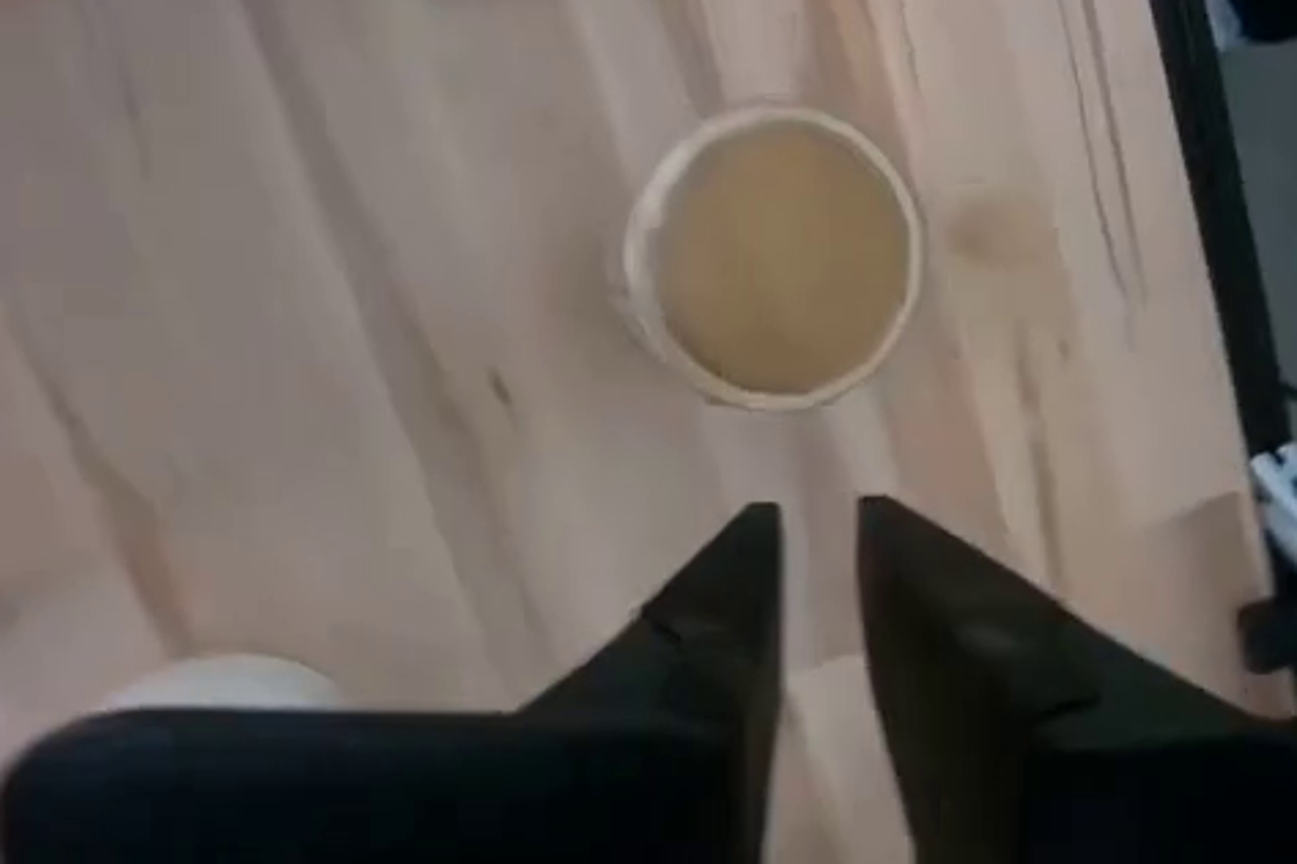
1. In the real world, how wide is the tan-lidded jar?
57 millimeters
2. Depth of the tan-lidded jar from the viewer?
171 millimeters
